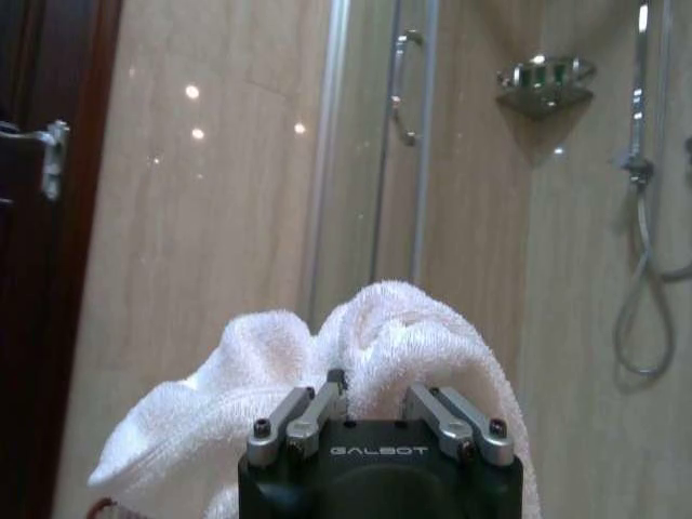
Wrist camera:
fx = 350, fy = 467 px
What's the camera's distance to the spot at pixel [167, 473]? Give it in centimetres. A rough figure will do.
19 cm
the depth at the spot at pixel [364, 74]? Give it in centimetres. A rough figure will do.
104 cm
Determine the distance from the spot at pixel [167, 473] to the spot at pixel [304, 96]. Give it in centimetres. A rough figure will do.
92 cm
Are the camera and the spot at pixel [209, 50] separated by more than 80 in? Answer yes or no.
no
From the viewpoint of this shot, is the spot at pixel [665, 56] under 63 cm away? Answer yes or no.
no
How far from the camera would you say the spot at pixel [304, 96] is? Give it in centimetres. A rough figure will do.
100 cm
